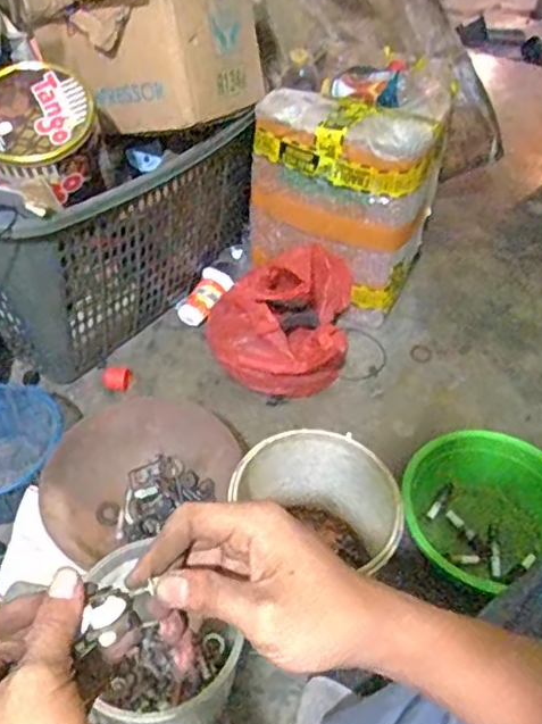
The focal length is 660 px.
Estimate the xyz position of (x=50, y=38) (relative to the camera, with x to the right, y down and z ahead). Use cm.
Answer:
(-30.2, -44.4, 89.2)

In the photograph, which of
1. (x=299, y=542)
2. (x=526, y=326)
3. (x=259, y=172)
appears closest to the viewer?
(x=299, y=542)

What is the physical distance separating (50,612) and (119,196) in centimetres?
64.0

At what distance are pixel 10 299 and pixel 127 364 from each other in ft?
0.70

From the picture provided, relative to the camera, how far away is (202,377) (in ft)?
3.45

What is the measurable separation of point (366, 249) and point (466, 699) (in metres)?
0.76

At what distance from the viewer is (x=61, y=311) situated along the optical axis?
0.92m

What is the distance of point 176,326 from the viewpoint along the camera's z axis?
1107 millimetres

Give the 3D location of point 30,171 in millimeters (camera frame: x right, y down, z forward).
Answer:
(-273, -216, 742)

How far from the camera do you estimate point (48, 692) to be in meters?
0.28

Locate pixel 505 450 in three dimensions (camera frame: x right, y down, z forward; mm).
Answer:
(311, 118, 886)

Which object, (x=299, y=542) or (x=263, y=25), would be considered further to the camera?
(x=263, y=25)

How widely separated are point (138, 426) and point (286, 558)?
58.5cm

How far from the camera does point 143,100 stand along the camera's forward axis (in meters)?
0.86

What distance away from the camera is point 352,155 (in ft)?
2.96

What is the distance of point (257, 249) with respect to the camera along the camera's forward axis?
1.14 metres

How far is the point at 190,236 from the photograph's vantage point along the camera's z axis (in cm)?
103.7

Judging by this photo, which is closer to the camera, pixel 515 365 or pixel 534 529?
pixel 534 529

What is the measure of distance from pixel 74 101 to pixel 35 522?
49.0cm

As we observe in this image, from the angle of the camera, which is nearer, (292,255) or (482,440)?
(482,440)

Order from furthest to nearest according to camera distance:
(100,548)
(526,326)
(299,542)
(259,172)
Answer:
(526,326)
(259,172)
(100,548)
(299,542)

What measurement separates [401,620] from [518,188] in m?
1.31

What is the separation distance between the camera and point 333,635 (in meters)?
0.34
